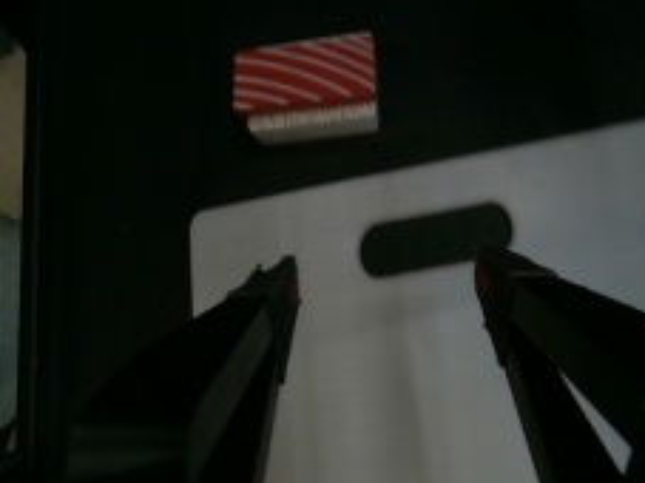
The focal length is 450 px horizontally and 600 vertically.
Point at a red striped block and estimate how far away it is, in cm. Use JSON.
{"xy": [305, 89], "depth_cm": 24.6}
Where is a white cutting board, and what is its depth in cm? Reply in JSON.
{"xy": [456, 396], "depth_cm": 23.2}
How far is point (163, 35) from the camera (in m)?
0.29
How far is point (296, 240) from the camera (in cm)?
25.7
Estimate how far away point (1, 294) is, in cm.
26.6
